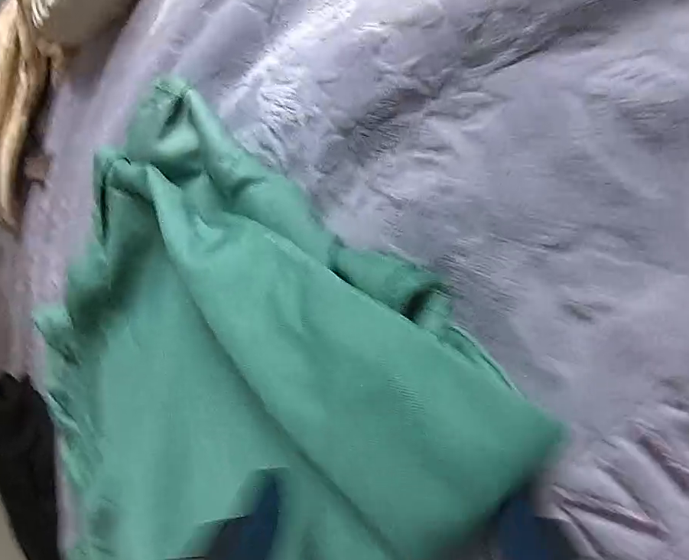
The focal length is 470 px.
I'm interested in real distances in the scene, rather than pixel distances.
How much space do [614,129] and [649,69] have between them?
0.059 feet

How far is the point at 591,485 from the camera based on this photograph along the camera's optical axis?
89 millimetres

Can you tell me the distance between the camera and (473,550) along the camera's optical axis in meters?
0.109

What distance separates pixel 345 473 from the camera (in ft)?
0.401

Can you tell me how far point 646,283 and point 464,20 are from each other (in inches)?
3.41

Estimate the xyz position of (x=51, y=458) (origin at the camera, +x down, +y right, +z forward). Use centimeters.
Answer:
(21.7, -40.1, 51.7)

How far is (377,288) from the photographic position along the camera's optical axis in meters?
0.133

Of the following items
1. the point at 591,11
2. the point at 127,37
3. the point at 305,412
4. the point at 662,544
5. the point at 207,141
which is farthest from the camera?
the point at 127,37

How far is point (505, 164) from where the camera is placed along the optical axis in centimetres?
11.1

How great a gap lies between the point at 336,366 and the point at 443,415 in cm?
3.4

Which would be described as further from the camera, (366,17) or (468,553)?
(366,17)

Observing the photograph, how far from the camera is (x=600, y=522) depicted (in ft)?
0.277

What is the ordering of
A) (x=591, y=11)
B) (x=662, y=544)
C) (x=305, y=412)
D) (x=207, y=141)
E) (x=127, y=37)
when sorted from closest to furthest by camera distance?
(x=662, y=544)
(x=591, y=11)
(x=305, y=412)
(x=207, y=141)
(x=127, y=37)

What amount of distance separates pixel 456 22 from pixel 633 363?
0.102 meters

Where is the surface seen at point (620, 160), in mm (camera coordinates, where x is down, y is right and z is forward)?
(-29, 59, 90)

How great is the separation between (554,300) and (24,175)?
0.770 m

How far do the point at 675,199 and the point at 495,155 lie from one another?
46mm

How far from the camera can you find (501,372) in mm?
110

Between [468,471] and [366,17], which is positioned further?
[366,17]

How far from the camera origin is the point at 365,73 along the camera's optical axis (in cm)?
14.4

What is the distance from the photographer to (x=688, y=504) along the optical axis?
70 mm

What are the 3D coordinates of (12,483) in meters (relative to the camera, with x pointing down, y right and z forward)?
(0.267, -0.501, 0.527)
